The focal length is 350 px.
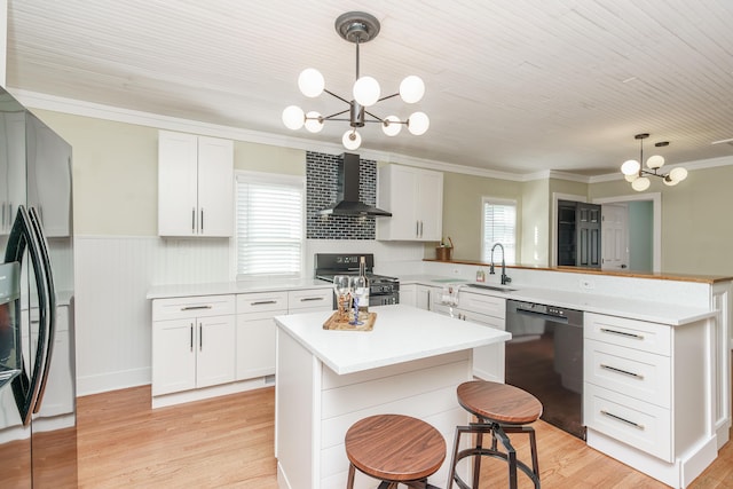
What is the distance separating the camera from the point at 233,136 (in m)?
3.77

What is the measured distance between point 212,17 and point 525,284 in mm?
3416

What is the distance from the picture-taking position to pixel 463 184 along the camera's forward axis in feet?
18.3

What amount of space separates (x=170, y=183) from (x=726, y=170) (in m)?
6.87

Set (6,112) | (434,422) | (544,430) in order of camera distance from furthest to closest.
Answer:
1. (544,430)
2. (434,422)
3. (6,112)

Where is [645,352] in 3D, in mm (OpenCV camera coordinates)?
(1701, 657, 2117)

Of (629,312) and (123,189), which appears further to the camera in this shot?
(123,189)

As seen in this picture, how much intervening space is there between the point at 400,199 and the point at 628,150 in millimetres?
3014

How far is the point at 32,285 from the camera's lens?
46.6 inches

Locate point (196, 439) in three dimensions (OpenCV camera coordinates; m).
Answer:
(-1.21, 1.39, 2.48)

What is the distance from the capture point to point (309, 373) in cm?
158

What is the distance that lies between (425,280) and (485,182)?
7.92 ft

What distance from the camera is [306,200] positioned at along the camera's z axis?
13.8 ft

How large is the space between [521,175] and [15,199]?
6.44 metres

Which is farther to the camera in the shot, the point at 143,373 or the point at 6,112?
the point at 143,373

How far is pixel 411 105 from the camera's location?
3123mm

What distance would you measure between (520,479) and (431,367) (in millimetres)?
1020

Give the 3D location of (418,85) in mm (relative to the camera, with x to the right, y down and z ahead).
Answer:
(240, -734, 1601)

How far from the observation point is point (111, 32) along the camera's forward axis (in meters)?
2.06

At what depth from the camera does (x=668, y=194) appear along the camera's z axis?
5.23 meters

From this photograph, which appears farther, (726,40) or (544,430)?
(544,430)

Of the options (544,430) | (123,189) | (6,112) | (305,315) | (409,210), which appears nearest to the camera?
(6,112)

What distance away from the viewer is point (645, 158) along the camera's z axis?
4883 millimetres
